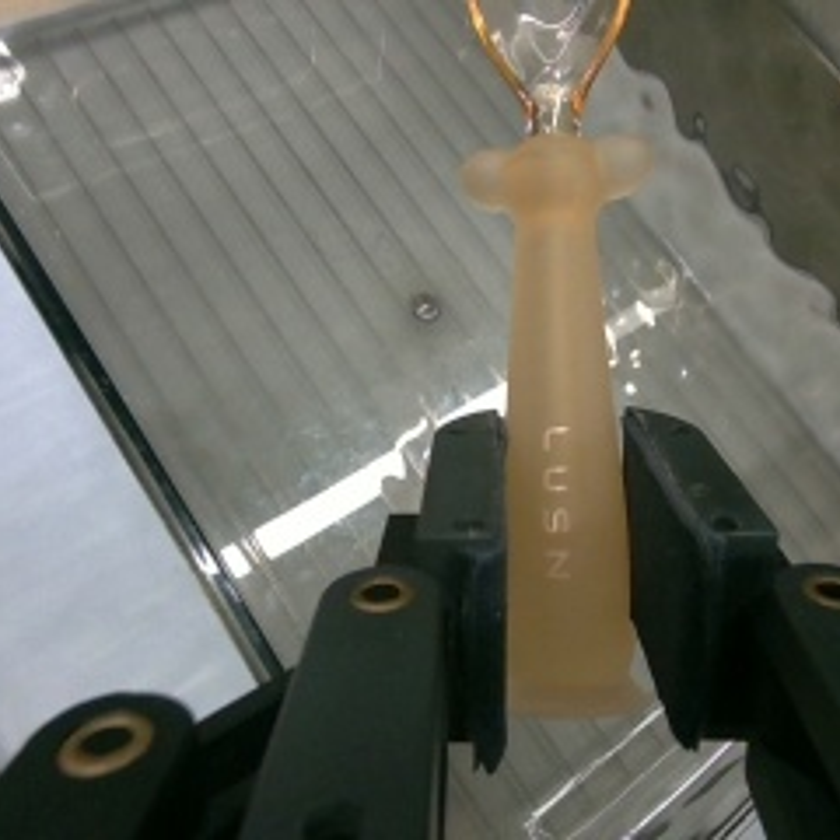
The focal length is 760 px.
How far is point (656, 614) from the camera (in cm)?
8.0
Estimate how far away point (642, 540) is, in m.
0.083
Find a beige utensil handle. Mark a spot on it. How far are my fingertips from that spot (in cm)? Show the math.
Where the fingertips would meet: pixel (565, 471), depth ≈ 11.4 cm
Beige utensil handle: pixel (558, 176), depth ≈ 8.7 cm
Ahead = object depth - fingertip depth = 8.7 - 11.4 = -2.7 cm
Right of the fingertips ≈ -0.3 cm
Down from the fingertips ≈ -3.5 cm
Straight-line distance = √(ahead² + right² + down²) = √((-2.7)² + (-0.3)² + (-3.5)²) = 4.4 cm
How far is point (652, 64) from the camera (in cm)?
19.6
